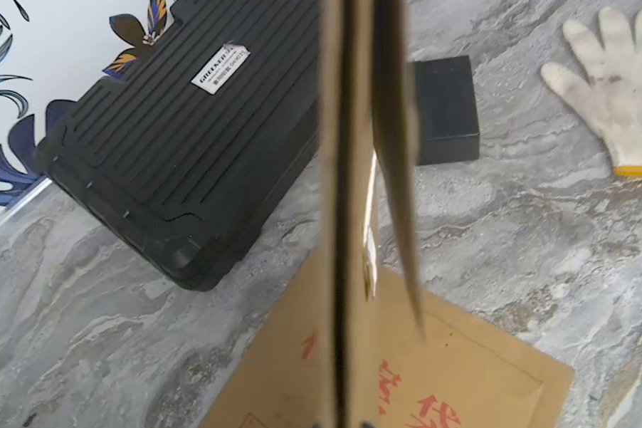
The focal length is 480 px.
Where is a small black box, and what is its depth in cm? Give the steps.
Position in the image: (445, 96)
Opposite edges: (443, 59), (449, 162)
Size in pixels = sqrt((449 - 443)^2 + (162 - 59)^2) = 103 px
Physical size: about 10.8 cm
Distance = focal length * physical size / size in pixels = 480 * 10.8 / 103 = 50.3 cm
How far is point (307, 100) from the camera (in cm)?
49.3
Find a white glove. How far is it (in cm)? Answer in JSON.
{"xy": [630, 102], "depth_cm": 49.4}
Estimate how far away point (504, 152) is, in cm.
50.5
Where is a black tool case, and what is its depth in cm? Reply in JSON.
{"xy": [180, 149], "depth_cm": 49.2}
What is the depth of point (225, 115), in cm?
50.3
